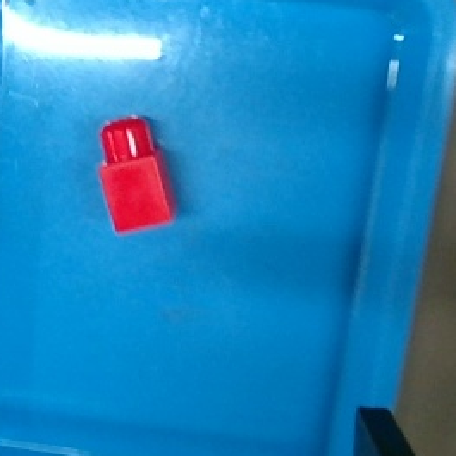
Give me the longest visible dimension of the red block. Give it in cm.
Around 5.9 centimeters.
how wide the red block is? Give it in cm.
Around 3.4 centimeters.
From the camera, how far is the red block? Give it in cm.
Around 35.3 centimeters.
